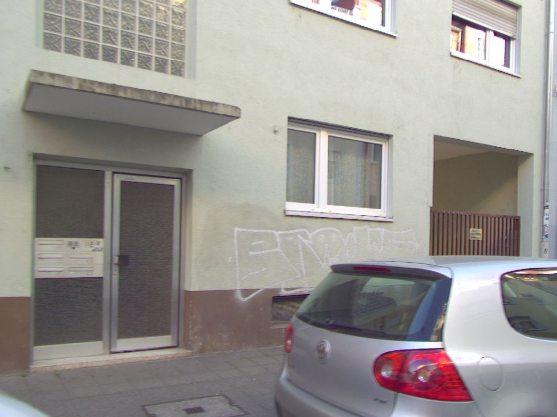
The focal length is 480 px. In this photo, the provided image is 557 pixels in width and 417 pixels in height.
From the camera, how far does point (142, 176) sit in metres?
5.77

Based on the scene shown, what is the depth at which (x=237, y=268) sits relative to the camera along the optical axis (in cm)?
619

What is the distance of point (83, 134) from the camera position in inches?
206

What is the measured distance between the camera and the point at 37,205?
203 inches

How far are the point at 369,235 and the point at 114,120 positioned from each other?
4.01m

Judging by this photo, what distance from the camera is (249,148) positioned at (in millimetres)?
6336

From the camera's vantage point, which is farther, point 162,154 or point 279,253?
point 279,253

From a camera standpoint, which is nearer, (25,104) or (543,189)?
(25,104)

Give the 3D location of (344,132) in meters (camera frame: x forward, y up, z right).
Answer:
(7.43, 1.09, 0.97)

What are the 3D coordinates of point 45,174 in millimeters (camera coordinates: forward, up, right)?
(5258, 355, -2572)

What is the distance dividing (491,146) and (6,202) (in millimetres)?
8325

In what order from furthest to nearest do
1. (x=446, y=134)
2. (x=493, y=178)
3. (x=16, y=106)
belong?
(x=493, y=178)
(x=446, y=134)
(x=16, y=106)

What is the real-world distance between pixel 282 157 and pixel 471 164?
607 centimetres

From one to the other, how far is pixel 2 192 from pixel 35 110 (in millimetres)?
899

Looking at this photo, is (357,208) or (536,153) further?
(536,153)

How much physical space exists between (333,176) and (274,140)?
141cm

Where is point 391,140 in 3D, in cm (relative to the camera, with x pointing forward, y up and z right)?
(776, 101, 175)

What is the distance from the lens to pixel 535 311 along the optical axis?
303 cm

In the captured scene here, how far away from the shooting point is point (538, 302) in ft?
9.94

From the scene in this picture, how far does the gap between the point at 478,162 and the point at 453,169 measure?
0.66 metres

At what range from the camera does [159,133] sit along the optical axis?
5712 mm

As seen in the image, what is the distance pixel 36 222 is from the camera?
16.7 ft

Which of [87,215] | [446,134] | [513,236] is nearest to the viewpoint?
[87,215]
